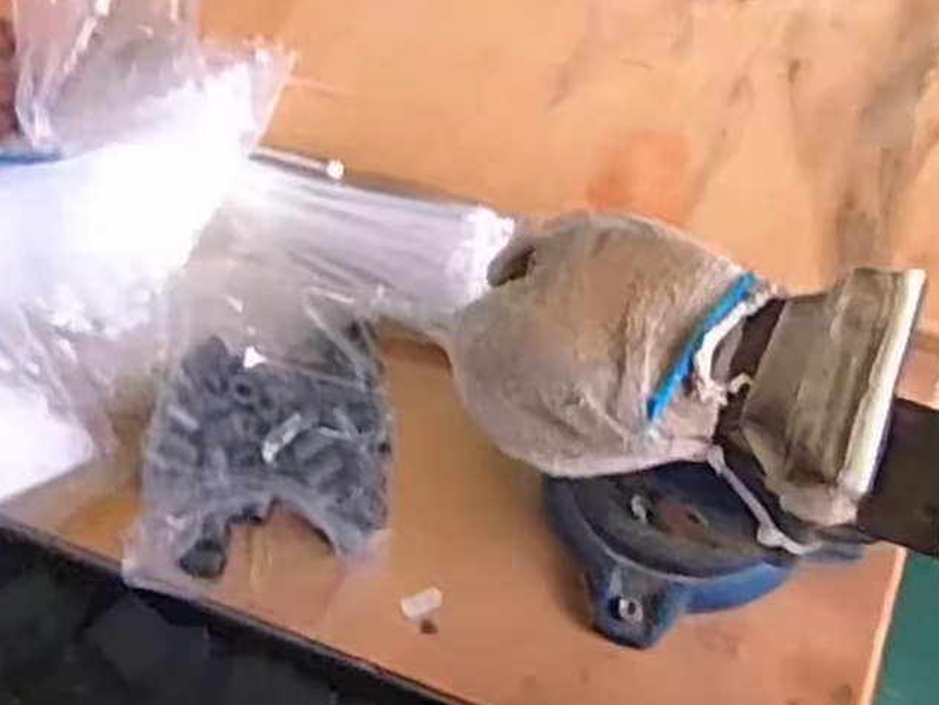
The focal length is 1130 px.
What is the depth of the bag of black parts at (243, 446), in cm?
56.1
